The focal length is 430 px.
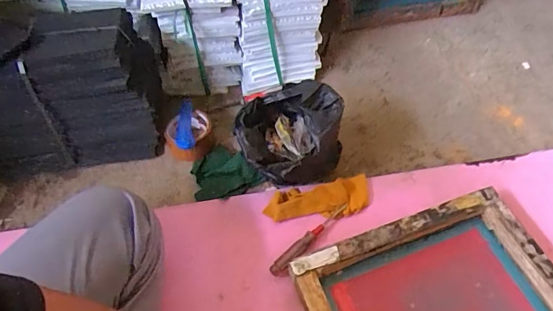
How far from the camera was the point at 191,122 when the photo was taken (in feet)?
2.717

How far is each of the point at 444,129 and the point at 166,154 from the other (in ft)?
1.775

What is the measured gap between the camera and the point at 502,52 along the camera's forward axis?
36.77 inches

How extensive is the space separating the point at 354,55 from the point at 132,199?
587 mm

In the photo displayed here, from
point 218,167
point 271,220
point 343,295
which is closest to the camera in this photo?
point 343,295

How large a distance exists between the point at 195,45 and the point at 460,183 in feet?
1.785

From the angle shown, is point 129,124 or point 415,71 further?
point 415,71

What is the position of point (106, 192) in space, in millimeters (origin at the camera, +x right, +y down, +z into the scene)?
(-228, 49, 587)

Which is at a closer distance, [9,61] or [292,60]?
[9,61]

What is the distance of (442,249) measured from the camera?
2.174 feet

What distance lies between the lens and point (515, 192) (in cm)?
71.7

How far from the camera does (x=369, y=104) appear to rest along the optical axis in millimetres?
866

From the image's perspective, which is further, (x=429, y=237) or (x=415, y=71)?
(x=415, y=71)

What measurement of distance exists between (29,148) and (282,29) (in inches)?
19.40

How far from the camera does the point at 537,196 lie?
0.714 meters

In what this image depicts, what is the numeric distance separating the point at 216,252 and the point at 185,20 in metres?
0.403

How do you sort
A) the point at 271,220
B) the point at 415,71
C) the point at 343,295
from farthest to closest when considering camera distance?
the point at 415,71, the point at 271,220, the point at 343,295

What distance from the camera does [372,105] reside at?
86.5 centimetres

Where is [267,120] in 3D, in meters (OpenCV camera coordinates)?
(-0.015, -0.061, 0.728)

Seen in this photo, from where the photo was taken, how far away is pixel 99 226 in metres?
0.552

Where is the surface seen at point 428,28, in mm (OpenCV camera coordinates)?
(362, -303, 988)

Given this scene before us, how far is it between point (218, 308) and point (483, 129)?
1.941 ft

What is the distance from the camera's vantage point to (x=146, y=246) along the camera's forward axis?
22.19 inches
